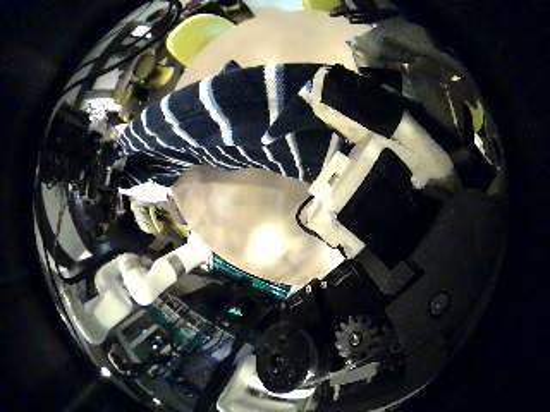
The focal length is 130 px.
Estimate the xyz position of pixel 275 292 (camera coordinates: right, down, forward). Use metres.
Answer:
(0.021, 0.327, 0.411)

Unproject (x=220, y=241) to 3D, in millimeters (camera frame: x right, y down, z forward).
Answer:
(-145, 114, 360)

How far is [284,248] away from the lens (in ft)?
0.965

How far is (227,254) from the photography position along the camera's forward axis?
14.23 inches

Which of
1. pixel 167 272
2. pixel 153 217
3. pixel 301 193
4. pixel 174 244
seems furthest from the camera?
pixel 174 244

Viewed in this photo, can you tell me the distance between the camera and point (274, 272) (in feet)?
1.041

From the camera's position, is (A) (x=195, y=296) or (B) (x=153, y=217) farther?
(B) (x=153, y=217)

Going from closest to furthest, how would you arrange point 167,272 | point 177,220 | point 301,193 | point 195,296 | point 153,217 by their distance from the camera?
point 301,193 → point 167,272 → point 195,296 → point 177,220 → point 153,217

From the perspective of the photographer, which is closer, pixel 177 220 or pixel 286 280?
pixel 286 280

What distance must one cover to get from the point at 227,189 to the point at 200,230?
7.24 inches

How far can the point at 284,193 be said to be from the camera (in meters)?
0.270

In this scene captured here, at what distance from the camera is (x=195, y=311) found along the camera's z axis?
29.8 cm

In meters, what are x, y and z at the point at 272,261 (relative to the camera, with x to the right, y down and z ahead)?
(0.006, 0.151, 0.313)

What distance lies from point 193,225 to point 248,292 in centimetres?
32.2

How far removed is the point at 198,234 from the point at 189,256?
10.1 centimetres

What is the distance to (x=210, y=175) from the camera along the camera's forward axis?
329mm

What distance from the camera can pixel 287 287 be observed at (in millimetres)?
392

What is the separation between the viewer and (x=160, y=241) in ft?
3.541

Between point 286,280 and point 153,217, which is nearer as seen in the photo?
point 286,280

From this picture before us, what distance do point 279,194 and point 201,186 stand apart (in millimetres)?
230

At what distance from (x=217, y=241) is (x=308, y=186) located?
300 mm

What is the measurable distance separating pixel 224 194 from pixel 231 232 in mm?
104

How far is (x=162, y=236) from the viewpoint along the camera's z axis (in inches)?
43.41
